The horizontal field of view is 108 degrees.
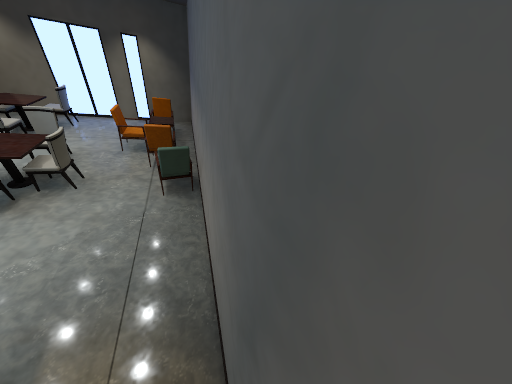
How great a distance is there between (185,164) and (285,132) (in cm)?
331.4

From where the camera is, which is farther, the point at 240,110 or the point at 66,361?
the point at 66,361

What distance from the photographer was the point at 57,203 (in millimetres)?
3042

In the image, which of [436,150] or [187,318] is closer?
[436,150]

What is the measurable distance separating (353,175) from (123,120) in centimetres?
574.9

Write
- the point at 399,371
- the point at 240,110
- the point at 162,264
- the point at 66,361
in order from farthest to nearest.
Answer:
the point at 162,264
the point at 66,361
the point at 240,110
the point at 399,371

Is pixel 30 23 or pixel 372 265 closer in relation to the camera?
pixel 372 265

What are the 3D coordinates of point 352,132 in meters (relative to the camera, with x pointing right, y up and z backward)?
(0.131, 0.081, -0.254)

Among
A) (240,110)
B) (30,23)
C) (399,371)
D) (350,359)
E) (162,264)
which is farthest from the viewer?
(30,23)

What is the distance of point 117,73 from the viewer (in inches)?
222.53

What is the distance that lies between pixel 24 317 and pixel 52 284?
0.33m

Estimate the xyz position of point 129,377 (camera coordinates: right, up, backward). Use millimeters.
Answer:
(-1107, -1624, -1640)

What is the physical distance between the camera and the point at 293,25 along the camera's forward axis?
1.215ft

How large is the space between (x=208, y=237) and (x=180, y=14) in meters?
6.40

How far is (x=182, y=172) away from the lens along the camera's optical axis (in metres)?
3.52

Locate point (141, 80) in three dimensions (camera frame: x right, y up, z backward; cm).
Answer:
(-361.6, 352.1, -591.5)

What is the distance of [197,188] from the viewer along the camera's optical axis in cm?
392.3

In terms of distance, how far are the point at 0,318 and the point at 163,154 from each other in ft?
8.01

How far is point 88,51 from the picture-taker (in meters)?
5.20

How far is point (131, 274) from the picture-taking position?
2.33 metres

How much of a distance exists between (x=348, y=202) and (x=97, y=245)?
3.34 meters

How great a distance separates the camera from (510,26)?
127mm

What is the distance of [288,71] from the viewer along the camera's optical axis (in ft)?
1.31
